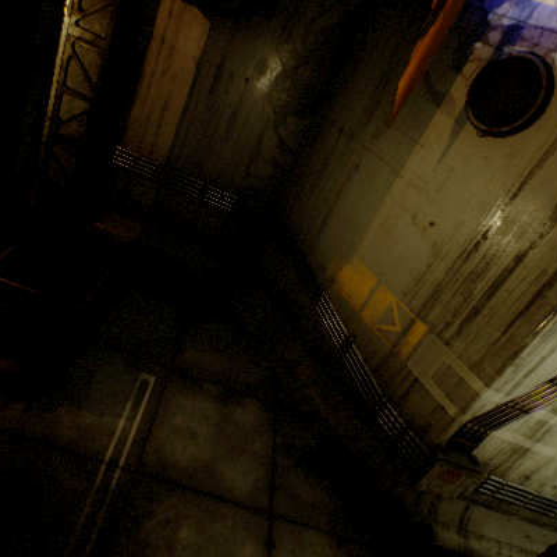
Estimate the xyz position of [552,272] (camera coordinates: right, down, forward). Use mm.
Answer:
(2559, -73, 4262)

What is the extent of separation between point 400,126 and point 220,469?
4578 mm

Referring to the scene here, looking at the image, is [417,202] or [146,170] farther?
[146,170]

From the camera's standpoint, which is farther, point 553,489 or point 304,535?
point 553,489

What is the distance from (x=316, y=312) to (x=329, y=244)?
1.03 m

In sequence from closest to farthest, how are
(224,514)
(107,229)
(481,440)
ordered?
(224,514) → (481,440) → (107,229)

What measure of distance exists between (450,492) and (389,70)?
16.9ft

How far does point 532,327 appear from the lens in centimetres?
440

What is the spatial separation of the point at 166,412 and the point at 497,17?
567cm

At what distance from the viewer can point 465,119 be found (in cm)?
486

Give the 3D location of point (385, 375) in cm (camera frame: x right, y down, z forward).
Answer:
(133, 120, 571)

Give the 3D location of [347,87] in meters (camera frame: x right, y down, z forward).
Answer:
(0.96, -2.69, 6.13)

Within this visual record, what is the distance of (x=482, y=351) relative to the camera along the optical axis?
477 centimetres

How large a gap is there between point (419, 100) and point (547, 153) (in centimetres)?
164

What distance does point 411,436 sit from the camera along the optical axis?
5.34 meters

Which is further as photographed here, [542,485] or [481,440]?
[542,485]

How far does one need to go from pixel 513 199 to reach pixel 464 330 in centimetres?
145

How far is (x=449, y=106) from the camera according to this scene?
4999mm

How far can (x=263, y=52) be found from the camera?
620 centimetres

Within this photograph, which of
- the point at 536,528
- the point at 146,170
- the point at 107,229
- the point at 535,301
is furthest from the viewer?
the point at 107,229

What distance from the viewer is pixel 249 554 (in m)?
4.46

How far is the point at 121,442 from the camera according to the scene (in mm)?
4785

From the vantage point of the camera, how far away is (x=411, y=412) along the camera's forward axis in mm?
5433
